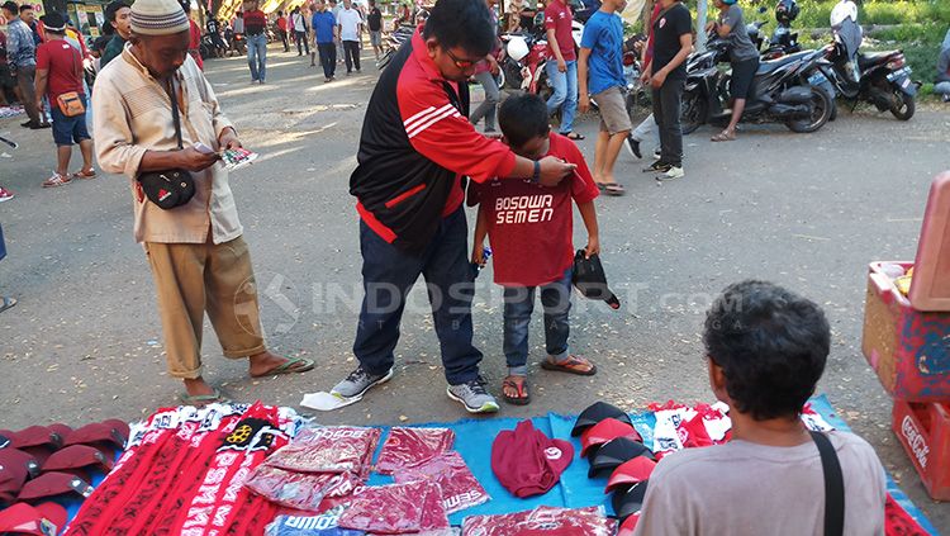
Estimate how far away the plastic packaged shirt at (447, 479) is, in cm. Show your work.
Edge pixels: (392, 474), (489, 499)
Real span: about 39.9 cm
Span in pixels = sqrt((489 - 392)^2 + (499 - 474)^2) = 100 px
Focal length: about 700 px
Depth = focal length * real span / span in pixels = 700 * 39.9 / 100 = 279.3 cm
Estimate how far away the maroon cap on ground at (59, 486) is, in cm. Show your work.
Edge pixels: (18, 494), (93, 488)
Real span: about 29.3 cm
Span in pixels = sqrt((93 - 18)^2 + (494 - 488)^2) = 75 px
Depth = focal length * real span / span in pixels = 700 * 29.3 / 75 = 273.5 cm
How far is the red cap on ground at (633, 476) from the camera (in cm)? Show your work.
Edge pixels: (608, 479), (656, 463)
Real span: about 19.0 cm
Span in pixels = sqrt((656 - 608)^2 + (479 - 463)^2) = 51 px
Depth = focal length * real span / span in pixels = 700 * 19.0 / 51 = 260.8 cm
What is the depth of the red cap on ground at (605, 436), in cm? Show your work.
Edge pixels: (580, 453), (641, 437)
Real span: about 25.9 cm
Span in pixels = sqrt((641 - 580)^2 + (453 - 437)^2) = 63 px
Depth = focal length * real span / span in pixels = 700 * 25.9 / 63 = 287.8 cm
